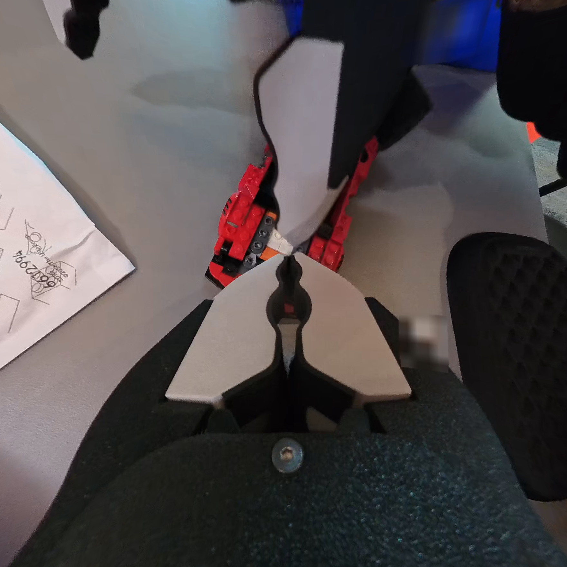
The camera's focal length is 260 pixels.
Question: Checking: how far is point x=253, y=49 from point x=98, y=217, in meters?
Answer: 0.171 m

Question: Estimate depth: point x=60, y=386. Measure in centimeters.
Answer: The depth is 12.2 cm.

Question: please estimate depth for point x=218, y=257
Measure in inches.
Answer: Roughly 5.7 in from the viewpoint.

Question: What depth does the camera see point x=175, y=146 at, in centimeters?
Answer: It's 16.0 cm away.

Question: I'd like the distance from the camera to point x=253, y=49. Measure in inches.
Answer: Close to 7.6 in.

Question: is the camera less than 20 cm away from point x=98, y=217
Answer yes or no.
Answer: Yes.

